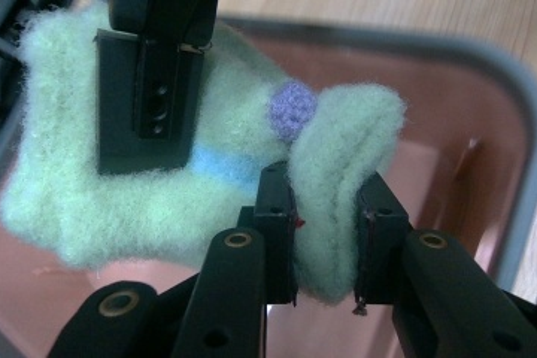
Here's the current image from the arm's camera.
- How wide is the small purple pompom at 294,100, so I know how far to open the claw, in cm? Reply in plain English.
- About 1.6 cm.
